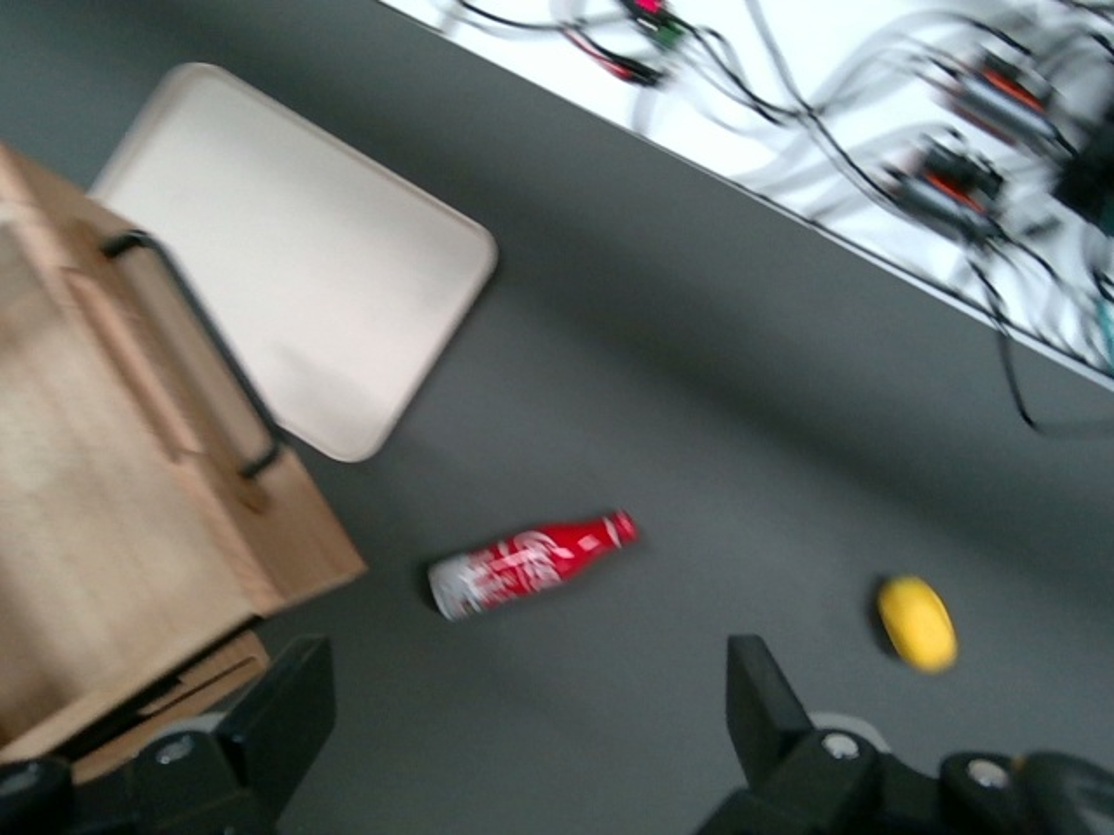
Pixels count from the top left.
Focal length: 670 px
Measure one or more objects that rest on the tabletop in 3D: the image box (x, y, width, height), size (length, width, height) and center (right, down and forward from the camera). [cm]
yellow lemon: [877, 576, 80, 97]; [8.6, 5.3, 4.7]; [32.9, 19.1, 61.3] cm
red bottle: [428, 510, 209, 111]; [19.2, 5.4, 4.0]; [-2.2, 13.2, 62.6] cm

